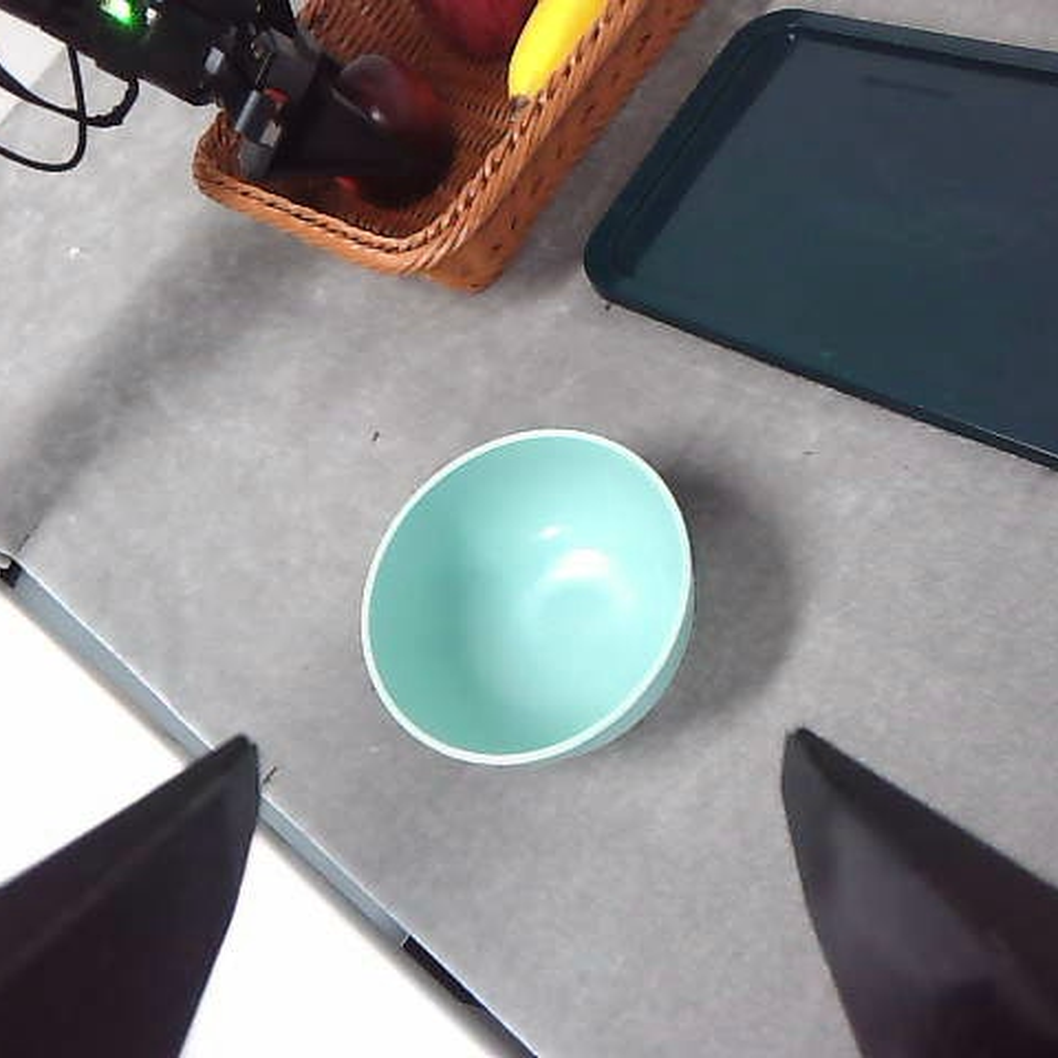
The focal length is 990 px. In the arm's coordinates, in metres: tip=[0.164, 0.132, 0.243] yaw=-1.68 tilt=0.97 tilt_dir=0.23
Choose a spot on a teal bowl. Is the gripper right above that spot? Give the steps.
Teal bowl: at (530, 585)
Spot straight below the gripper: (834, 965)
Error right in the picture ≈ -0.090 m
Error up in the picture ≈ 0.135 m
Picture right, in the arm's axes = (cos(yaw), sin(yaw)) = (cos(-1.68), sin(-1.68)) = (-0.109, -0.994)
Picture up, in the arm's axes = (-sin(yaw), cos(yaw)) = (0.994, -0.109)
Move = error right × picture right + error up × picture up = -0.090 × (-0.109, -0.994) + 0.135 × (0.994, -0.109) = (0.144, 0.075) m
Target = tip + move = (0.164, 0.132) + (0.144, 0.075) = (0.308, 0.207) m
Distance to move = √(0.144² + 0.075²) = 0.162 m
Lined up (within 0.02 m)? 0.162 ≥ 0.02, so no
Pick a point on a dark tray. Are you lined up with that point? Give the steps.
Dark tray: at (951, 230)
Spot straight below the gripper: (834, 965)
Error right in the picture ≈ 0.083 m
Error up in the picture ≈ 0.255 m
Picture right, in the arm's axes = (cos(yaw), sin(yaw)) = (cos(-1.68), sin(-1.68)) = (-0.109, -0.994)
Picture up, in the arm's axes = (-sin(yaw), cos(yaw)) = (0.994, -0.109)
Move = error right × picture right + error up × picture up = 0.083 × (-0.109, -0.994) + 0.255 × (0.994, -0.109) = (0.244, -0.110) m
Target = tip + move = (0.164, 0.132) + (0.244, -0.110) = (0.408, 0.022) m
Distance to move = √(0.244² + (-0.110)²) = 0.268 m
Lined up (within 0.02 m)? 0.268 ≥ 0.02, so no
